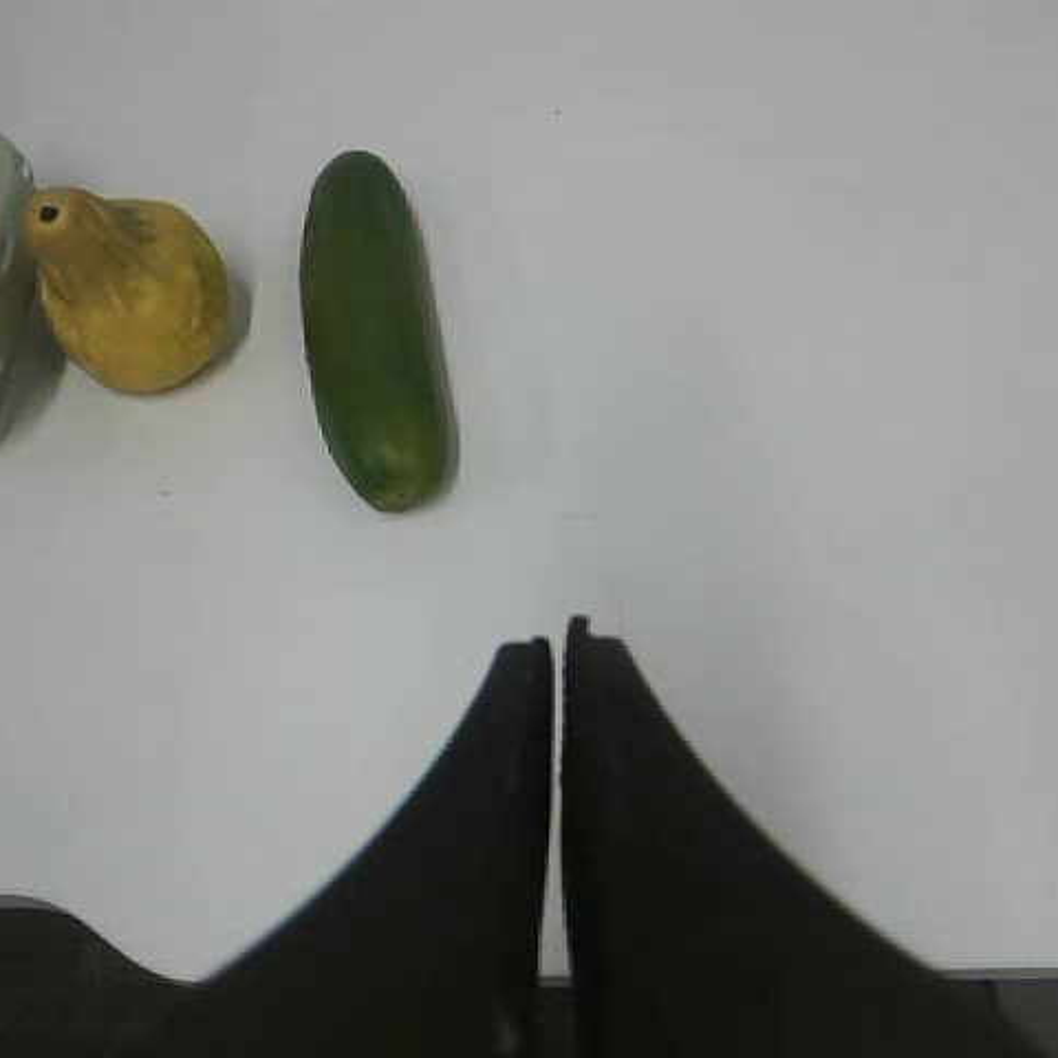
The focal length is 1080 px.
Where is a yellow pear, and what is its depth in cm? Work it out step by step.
Location: (133, 276)
Endpoints: (113, 200), (159, 391)
Size in pixels = sqrt((159 - 113)^2 + (391 - 200)^2) = 196 px
True size ≈ 7.0 cm
Distance from the camera = focal length * true size / size in pixels = 1080 * 7.0 / 196 = 38.6 cm
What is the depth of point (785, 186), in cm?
48.4
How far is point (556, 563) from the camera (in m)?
0.378
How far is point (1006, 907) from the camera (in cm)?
31.2
